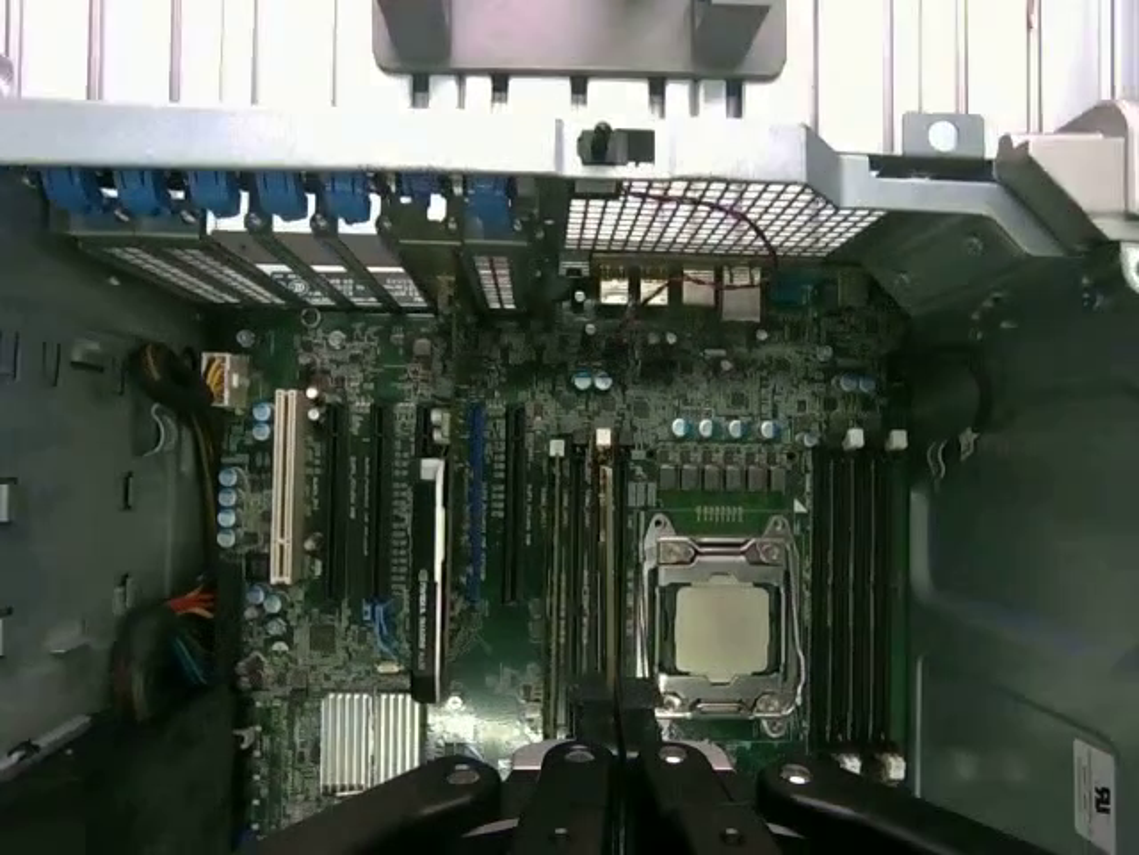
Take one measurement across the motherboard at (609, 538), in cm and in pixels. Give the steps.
Physical size ~ 29.8 cm
Edges: (242, 573), (883, 513)
Size in the image = sqrt((883 - 242)**2 + (573 - 513)**2) = 644 px
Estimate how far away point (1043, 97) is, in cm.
36.3
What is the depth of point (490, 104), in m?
0.35
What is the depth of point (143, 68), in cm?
34.5
